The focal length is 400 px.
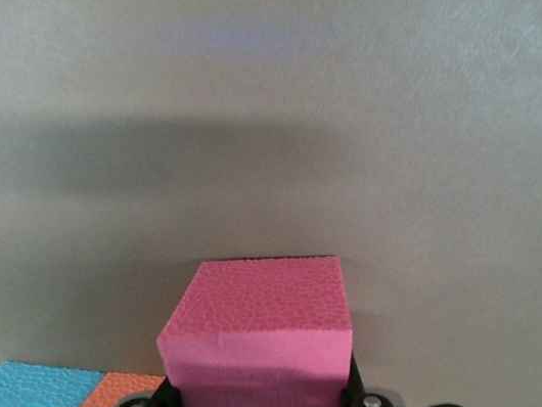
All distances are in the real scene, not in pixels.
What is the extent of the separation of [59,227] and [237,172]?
9.1 cm

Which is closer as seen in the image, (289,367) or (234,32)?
(289,367)

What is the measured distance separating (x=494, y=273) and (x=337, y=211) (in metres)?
0.072

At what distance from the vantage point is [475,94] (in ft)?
0.475

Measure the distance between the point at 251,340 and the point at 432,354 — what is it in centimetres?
10.6

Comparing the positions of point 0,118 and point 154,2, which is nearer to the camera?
point 154,2

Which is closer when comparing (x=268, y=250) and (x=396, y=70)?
(x=396, y=70)

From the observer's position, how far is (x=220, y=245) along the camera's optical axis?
178 millimetres

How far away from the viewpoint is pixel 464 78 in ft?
0.473

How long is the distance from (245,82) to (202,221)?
6.2 centimetres

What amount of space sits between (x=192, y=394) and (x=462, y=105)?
0.456 ft

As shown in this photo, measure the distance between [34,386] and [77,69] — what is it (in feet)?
0.514

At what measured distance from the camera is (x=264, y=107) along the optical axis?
0.159m

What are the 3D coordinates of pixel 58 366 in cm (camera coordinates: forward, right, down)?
(21.4, -11.4, 8.8)

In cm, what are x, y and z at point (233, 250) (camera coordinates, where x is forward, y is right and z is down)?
(17.8, -1.6, 2.1)

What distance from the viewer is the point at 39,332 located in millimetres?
209

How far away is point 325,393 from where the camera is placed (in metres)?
0.119

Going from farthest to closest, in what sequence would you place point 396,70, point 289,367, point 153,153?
point 153,153 > point 396,70 > point 289,367

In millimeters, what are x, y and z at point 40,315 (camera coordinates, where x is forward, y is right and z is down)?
(205, -118, 57)

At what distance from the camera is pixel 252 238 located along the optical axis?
175mm

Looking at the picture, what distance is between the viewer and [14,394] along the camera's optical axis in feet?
0.648

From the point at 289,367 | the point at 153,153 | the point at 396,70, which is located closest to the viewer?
the point at 289,367

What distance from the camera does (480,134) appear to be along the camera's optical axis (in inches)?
5.84
